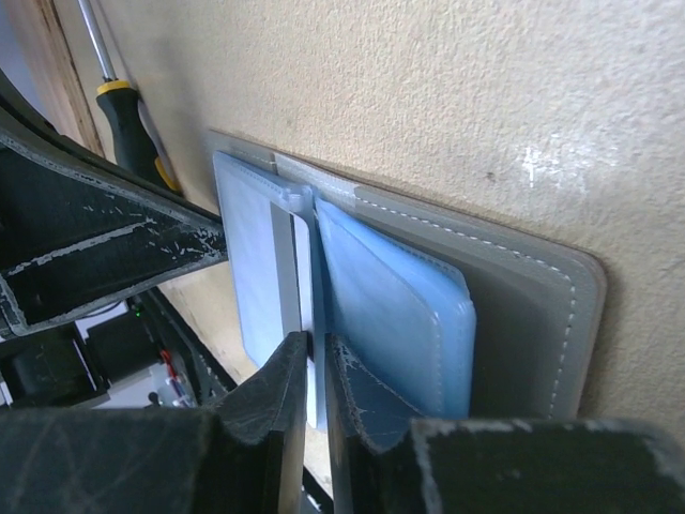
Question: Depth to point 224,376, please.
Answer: Roughly 35.5 cm from the viewpoint.

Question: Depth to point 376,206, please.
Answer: Roughly 11.5 cm from the viewpoint.

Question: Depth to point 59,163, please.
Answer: Roughly 15.0 cm from the viewpoint.

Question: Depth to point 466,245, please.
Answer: Roughly 9.7 cm from the viewpoint.

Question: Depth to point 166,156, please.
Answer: Roughly 24.6 cm from the viewpoint.

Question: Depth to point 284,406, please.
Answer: Roughly 8.3 cm from the viewpoint.

